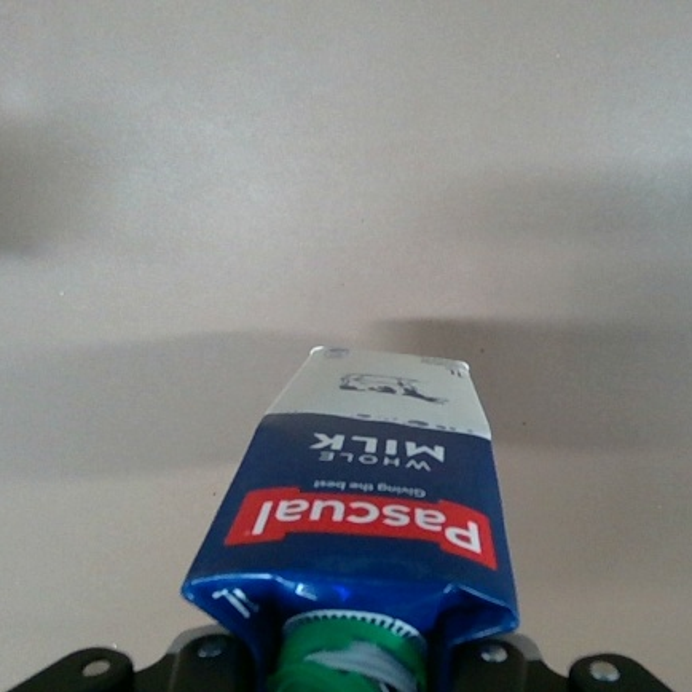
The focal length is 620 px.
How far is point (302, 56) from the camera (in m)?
0.343
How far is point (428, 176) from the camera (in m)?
0.363
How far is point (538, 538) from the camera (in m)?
0.439
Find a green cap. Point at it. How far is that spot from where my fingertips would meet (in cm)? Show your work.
Where the fingertips would meet: at (361, 623), depth ≈ 16.4 cm
Green cap: at (348, 681), depth ≈ 10.7 cm
Ahead = object depth - fingertip depth = 10.7 - 16.4 = -5.7 cm
Right of the fingertips ≈ 0.1 cm
Down from the fingertips ≈ -1.2 cm
Total distance = √(ahead² + right² + down²) = √((-5.7)² + 0.1² + (-1.2)²) = 5.8 cm
